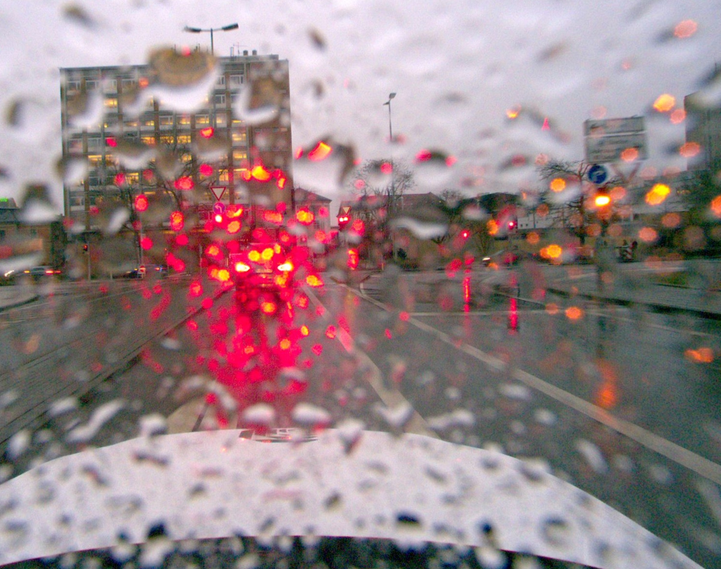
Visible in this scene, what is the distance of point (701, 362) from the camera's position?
15417 millimetres

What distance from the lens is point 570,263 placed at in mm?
16444

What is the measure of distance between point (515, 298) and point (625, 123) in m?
6.09

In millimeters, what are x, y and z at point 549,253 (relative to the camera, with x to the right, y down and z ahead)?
(5849, -1048, 16550)

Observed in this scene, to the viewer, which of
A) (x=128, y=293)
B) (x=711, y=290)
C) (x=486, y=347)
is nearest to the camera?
(x=486, y=347)

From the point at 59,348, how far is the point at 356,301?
1659 cm

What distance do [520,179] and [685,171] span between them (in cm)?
417

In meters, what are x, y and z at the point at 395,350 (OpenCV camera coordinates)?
(1.35, 2.94, 22.36)

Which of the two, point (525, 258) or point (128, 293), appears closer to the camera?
point (525, 258)

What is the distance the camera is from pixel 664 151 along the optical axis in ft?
50.6

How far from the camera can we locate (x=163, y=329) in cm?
813

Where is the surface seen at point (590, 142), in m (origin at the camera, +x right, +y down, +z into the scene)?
(6.73, -4.30, 15.59)

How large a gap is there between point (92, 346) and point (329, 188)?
19.7m

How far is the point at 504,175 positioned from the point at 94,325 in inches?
528

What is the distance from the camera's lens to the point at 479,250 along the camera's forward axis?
67.9 metres

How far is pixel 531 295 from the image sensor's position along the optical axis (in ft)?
54.9

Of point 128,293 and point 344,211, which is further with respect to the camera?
point 128,293

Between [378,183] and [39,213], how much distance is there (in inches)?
1035

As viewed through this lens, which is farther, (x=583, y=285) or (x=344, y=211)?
(x=344, y=211)

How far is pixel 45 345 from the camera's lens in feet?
23.1

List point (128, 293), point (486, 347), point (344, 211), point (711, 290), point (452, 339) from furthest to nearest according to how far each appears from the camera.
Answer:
point (128, 293)
point (344, 211)
point (711, 290)
point (452, 339)
point (486, 347)

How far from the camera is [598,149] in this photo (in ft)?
51.3

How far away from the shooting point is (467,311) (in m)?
12.1
